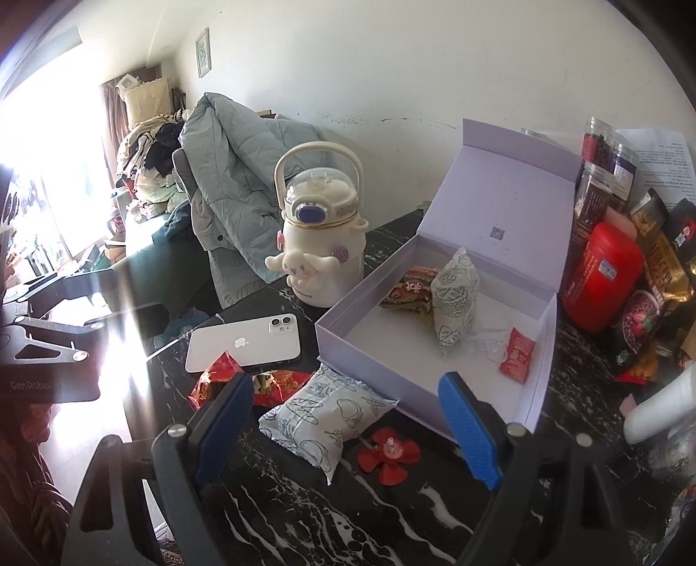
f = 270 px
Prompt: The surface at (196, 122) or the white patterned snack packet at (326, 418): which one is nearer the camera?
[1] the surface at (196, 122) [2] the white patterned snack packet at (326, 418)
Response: 2

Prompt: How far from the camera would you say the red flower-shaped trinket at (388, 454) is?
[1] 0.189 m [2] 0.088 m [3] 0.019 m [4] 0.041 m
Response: 1

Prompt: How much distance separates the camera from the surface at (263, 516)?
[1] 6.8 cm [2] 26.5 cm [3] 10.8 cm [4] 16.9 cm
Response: 4

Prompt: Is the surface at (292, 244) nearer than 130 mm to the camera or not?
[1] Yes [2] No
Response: 2

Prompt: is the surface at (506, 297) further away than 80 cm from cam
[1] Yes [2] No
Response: 2

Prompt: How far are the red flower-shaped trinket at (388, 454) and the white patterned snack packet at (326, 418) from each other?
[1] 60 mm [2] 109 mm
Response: 1

